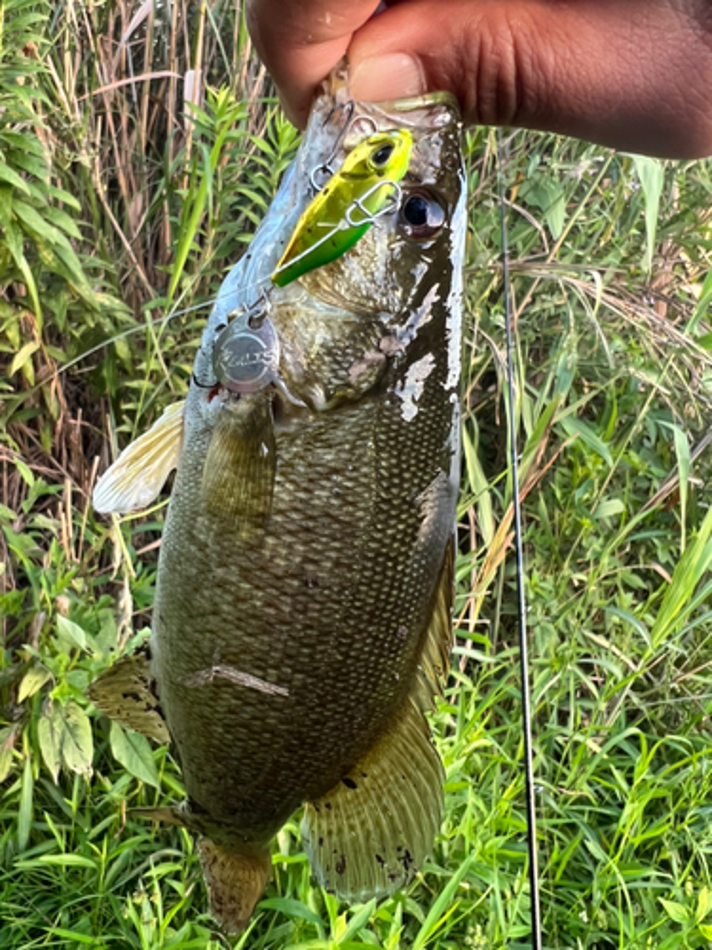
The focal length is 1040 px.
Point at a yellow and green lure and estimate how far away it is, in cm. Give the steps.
Location: (346, 204)
Opposite edges: (278, 285), (409, 132)
Size in the image = √((409 − 278)² + (285 − 132)²) = 201 px
Real size ≈ 4.6 cm
Distance = focal length × real size / size in the image = 1040 × 4.6 / 201 = 23.8 cm
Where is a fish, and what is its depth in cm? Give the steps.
Location: (310, 521)
Opposite edges: (234, 931), (340, 73)
Size in the image = √((340 − 234)² + (931 − 73)²) = 865 px
Real size ≈ 22.5 cm
Distance = focal length × real size / size in the image = 1040 × 22.5 / 865 = 27.1 cm
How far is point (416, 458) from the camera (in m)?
0.270
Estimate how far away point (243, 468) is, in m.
0.259
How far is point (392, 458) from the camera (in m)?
0.267
